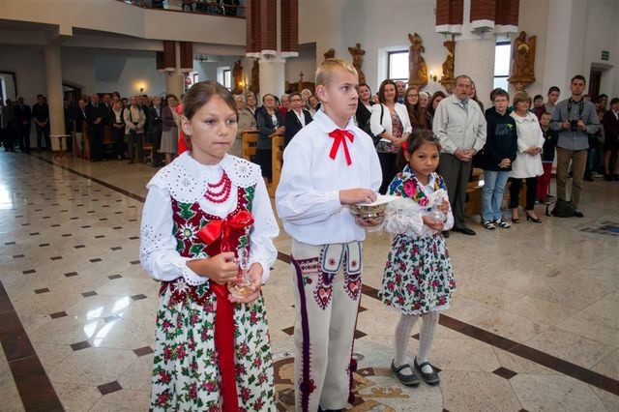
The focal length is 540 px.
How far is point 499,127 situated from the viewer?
21.1 feet

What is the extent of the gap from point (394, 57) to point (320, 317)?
44.8 feet

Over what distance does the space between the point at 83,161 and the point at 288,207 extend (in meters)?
13.7

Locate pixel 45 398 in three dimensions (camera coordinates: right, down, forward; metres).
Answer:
(-1.36, 1.00, 2.80)

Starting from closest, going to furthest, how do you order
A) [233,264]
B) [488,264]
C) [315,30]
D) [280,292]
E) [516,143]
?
[233,264] < [280,292] < [488,264] < [516,143] < [315,30]

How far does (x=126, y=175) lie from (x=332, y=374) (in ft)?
32.6

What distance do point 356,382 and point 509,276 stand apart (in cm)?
237

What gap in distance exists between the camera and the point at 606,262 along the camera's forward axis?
5121 millimetres

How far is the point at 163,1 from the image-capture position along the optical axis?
1659 centimetres

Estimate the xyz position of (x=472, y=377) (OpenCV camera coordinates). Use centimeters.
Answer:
(90, 95, 299)

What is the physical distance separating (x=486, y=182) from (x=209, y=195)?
17.5 ft

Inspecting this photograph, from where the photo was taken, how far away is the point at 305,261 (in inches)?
91.6

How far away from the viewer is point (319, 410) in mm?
2551

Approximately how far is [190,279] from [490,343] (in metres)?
2.32

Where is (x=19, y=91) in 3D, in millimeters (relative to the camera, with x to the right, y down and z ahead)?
(-9991, -3953, 18703)

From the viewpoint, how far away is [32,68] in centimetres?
1883

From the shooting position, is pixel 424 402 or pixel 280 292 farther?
pixel 280 292

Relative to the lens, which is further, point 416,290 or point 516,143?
point 516,143

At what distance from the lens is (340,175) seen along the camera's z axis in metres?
2.31

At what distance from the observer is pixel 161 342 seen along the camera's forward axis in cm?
183

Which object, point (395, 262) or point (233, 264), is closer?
point (233, 264)

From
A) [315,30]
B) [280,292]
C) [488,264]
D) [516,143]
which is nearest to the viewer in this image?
[280,292]

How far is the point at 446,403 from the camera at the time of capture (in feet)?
8.95
